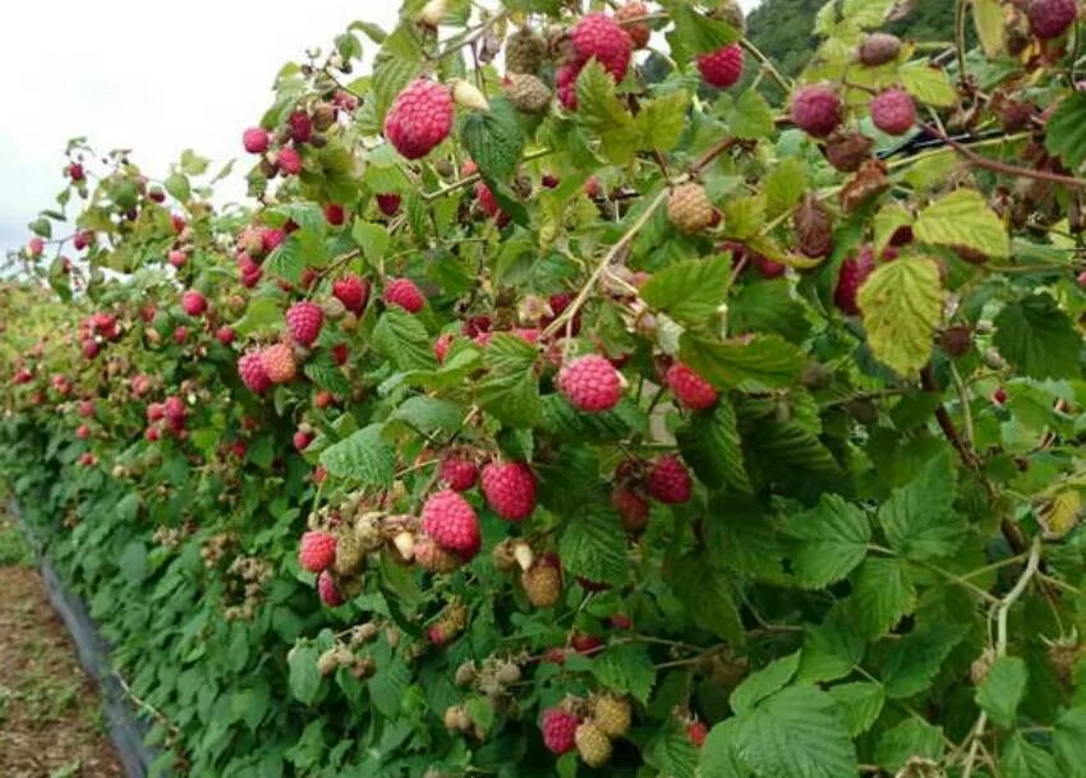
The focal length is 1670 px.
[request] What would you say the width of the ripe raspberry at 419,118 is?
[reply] About 0.8 in.
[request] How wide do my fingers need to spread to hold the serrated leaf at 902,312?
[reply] About 1.4 in.
